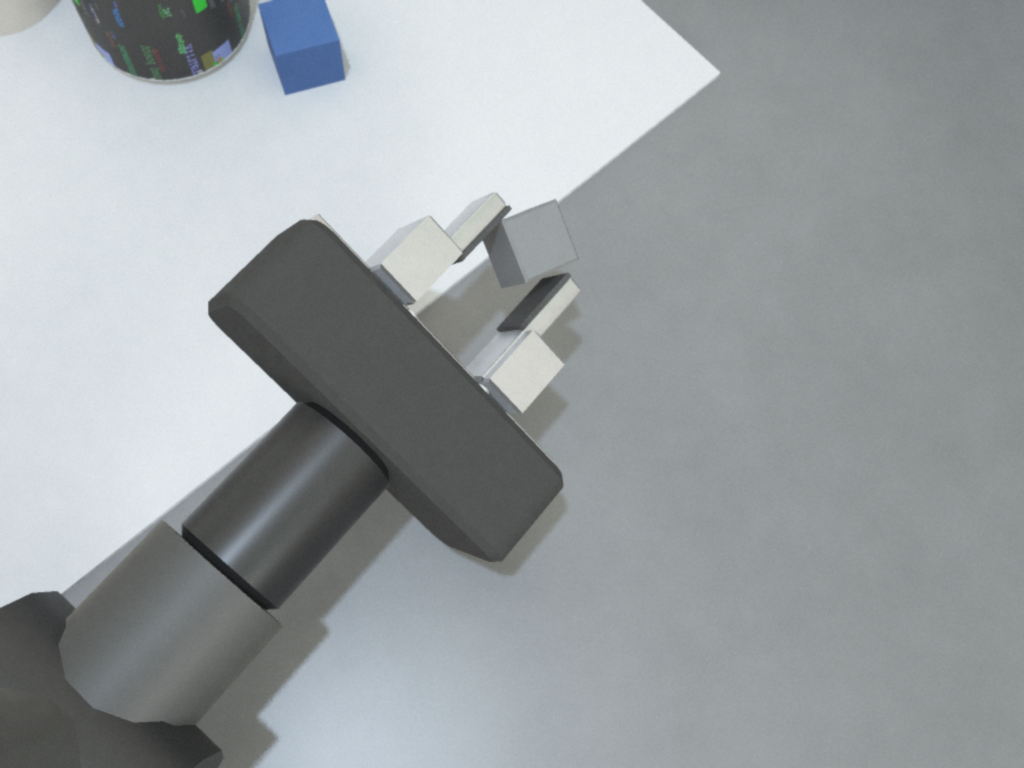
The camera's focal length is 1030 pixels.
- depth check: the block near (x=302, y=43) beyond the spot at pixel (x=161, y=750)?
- Yes.
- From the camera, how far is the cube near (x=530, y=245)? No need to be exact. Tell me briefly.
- Roughly 0.36 m from the viewpoint.
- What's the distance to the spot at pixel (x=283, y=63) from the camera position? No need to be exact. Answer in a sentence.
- The depth is 0.45 m.
